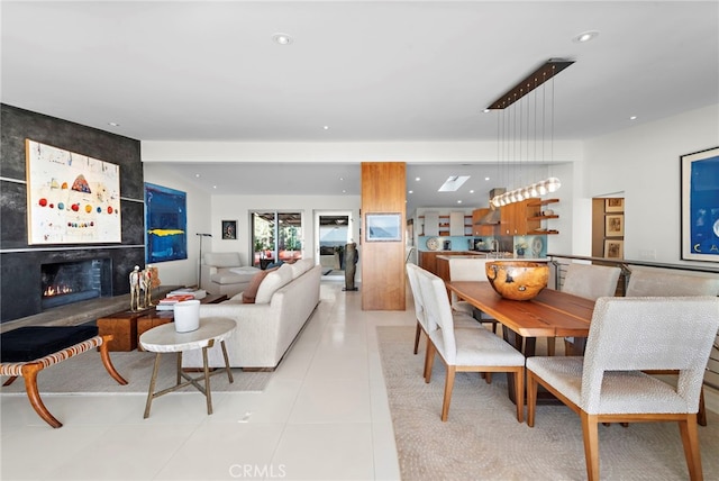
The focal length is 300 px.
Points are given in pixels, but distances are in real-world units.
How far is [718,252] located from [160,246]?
7.99 meters

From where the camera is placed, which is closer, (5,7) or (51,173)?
(5,7)

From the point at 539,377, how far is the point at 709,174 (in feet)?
11.0

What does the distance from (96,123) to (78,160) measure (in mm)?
530

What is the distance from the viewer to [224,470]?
154 cm

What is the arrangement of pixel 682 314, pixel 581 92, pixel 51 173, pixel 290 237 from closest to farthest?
pixel 682 314 → pixel 581 92 → pixel 51 173 → pixel 290 237

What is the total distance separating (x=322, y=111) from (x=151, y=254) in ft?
14.2

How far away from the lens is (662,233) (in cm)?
369

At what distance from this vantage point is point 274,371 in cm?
265

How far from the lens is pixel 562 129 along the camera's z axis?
13.8 ft

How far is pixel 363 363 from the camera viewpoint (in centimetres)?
282

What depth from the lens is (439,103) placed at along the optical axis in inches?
130

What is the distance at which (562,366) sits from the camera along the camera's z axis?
5.75 feet

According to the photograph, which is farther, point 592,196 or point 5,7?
point 592,196

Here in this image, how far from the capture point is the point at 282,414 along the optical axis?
202 cm

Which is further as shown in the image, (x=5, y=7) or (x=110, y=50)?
(x=110, y=50)

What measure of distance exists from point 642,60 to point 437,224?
24.3 ft

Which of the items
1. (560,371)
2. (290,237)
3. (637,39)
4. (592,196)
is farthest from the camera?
(290,237)

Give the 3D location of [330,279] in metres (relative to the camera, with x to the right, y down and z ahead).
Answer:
(-0.77, 1.05, 8.18)

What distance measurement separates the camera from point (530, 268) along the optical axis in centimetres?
225

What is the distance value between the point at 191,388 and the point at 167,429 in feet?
1.63

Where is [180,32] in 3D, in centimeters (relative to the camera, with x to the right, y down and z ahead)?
(-124, -145, 210)

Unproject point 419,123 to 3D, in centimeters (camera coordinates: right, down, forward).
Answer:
(77, -151, 389)
